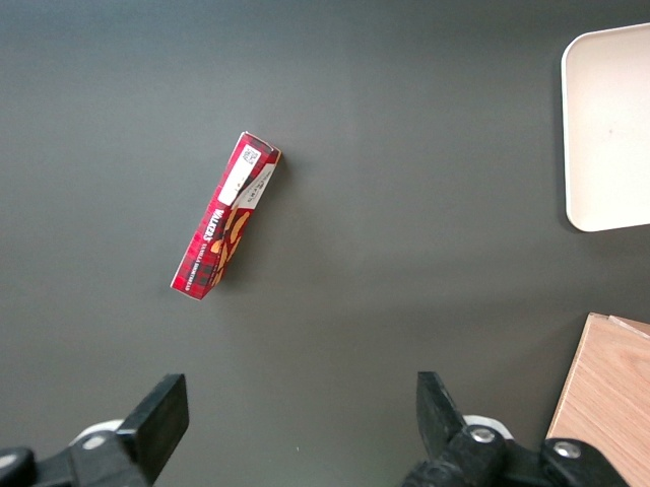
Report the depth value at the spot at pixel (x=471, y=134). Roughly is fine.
around 55 centimetres

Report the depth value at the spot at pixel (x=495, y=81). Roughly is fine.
around 54 centimetres

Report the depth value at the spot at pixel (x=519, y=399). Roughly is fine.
around 62 centimetres

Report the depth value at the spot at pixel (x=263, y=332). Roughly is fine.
around 60 centimetres

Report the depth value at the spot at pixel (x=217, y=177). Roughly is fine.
around 55 centimetres

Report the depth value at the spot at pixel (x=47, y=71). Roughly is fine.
around 53 centimetres

